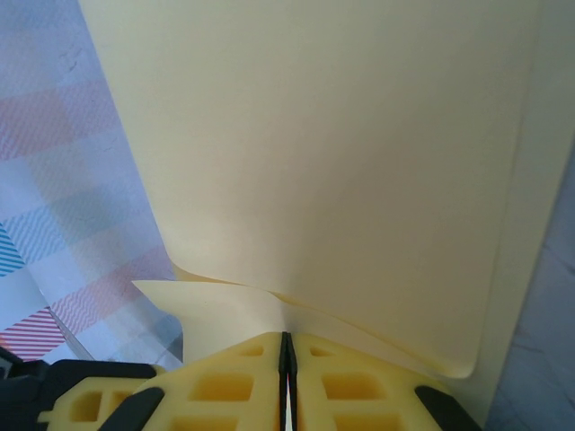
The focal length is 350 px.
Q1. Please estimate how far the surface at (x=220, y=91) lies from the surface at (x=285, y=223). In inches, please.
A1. 1.2 inches.

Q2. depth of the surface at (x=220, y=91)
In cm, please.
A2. 7.2 centimeters.

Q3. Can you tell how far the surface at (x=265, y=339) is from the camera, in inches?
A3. 3.3 inches.

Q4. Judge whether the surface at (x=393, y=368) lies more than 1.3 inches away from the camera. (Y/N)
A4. Y.

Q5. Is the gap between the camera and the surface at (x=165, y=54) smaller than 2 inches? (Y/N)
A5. N.

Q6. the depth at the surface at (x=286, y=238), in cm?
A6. 7.8 centimeters.

